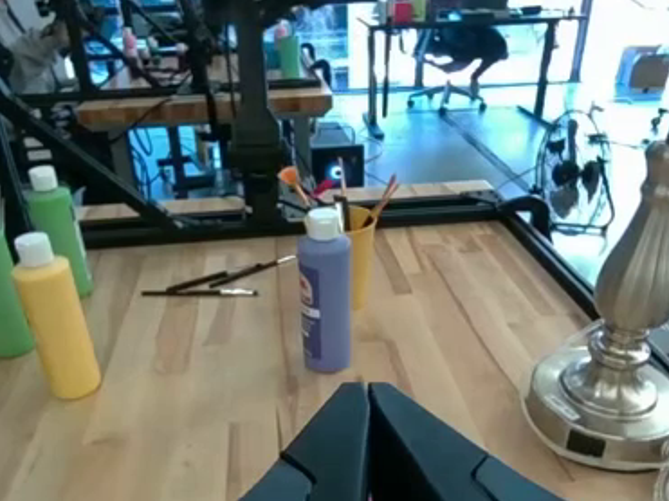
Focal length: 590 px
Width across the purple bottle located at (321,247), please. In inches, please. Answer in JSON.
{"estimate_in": 1.8}
